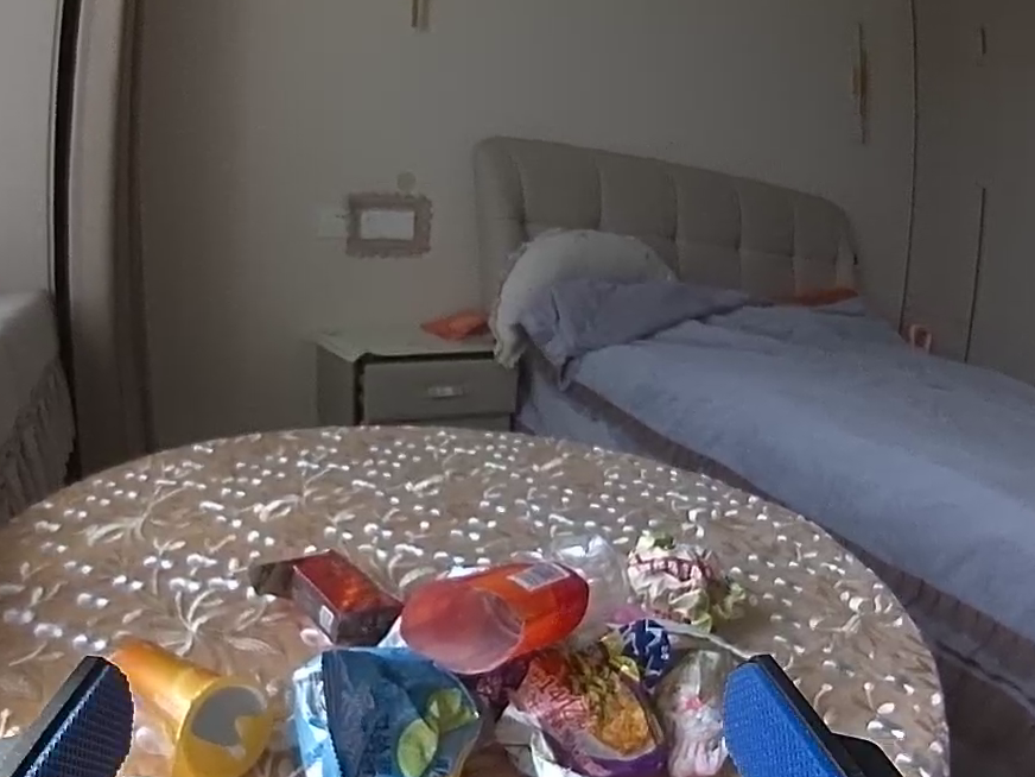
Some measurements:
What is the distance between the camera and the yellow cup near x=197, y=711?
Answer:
approximately 30.1 centimetres
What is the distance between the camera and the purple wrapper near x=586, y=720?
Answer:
approximately 31.0 centimetres
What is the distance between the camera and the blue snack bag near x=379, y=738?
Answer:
approximately 28.6 centimetres
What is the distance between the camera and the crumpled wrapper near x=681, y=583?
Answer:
approximately 44.1 centimetres
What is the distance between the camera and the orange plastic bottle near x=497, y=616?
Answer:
approximately 29.9 centimetres
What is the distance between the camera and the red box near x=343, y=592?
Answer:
approximately 42.7 centimetres
